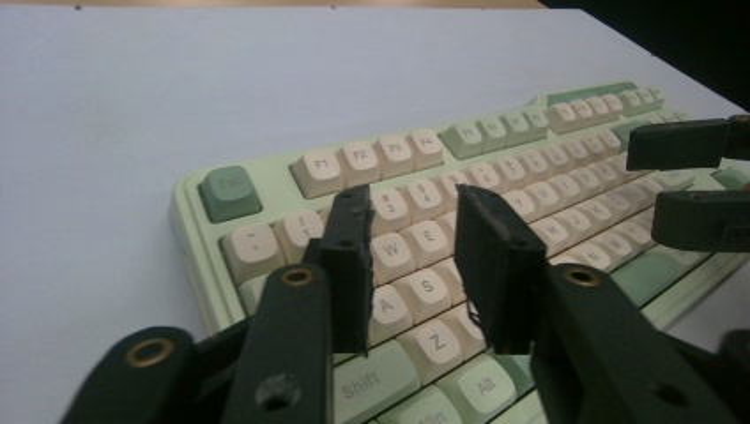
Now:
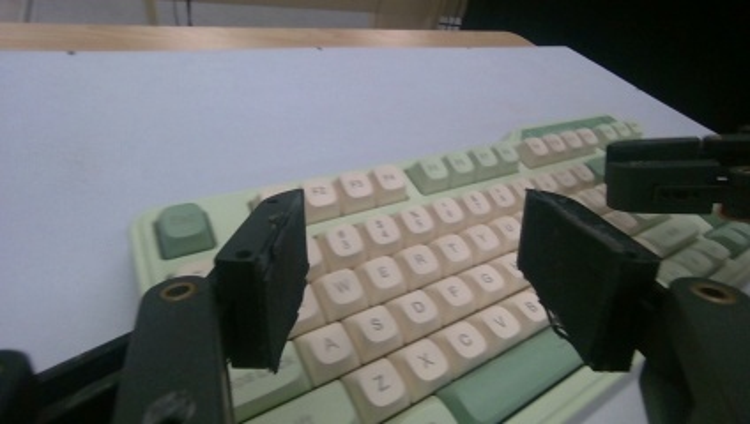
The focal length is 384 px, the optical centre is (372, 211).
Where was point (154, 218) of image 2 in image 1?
[200, 181]
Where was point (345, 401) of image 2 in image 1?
[406, 359]
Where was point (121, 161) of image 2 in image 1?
[145, 123]
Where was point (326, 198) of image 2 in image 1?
[368, 162]
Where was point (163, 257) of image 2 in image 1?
[211, 219]
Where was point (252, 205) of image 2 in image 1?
[292, 169]
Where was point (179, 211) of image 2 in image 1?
[225, 174]
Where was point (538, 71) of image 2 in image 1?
[554, 34]
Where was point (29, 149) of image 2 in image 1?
[50, 110]
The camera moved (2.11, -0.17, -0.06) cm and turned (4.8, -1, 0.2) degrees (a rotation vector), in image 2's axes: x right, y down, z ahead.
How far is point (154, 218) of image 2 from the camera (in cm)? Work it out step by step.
Same point in image 1: (200, 181)
Lens distortion: small
Corrected for the turn = (200, 181) rotated by (-4.8, 1, -0.2) degrees = (208, 214)
Disparity in x = 208 - 154 = 54 px
Pixels from centre = 208 - 372 = -164 px
Depth = (focal length * move right - pixels from centre * move ahead) / disparity = (384 * 2.11 - (-164) * (-0.06)) / 54 = (810.24 - 9.84) / 54 = 800.4 / 54 = 14.8 cm
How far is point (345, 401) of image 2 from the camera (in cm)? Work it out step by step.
Same point in image 1: (406, 359)
Lens distortion: small
Corrected for the turn = (406, 359) rotated by (-4.8, 1, -0.2) degrees = (415, 397)
Disparity in x = 415 - 345 = 70 px
Pixels from centre = 415 - 372 = 43 px
Depth = (focal length * move right - pixels from centre * move ahead) / disparity = (384 * 2.11 - 43 * (-0.06)) / 70 = (810.24 - (-2.58)) / 70 = 812.82 / 70 = 11.6 cm
